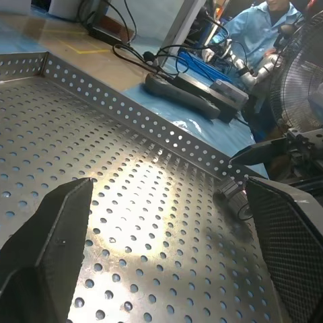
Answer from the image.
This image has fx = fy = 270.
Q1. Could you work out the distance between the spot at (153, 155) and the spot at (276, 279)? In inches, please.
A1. 11.3

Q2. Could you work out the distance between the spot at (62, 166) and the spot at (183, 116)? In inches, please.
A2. 15.6

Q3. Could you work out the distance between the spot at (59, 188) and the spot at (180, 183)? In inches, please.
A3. 10.2

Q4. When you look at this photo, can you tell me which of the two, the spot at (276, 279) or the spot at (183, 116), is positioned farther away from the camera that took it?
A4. spot at (183, 116)

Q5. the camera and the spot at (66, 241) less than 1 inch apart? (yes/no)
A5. no

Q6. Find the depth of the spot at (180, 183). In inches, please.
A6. 13.3

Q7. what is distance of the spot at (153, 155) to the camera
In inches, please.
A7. 14.3

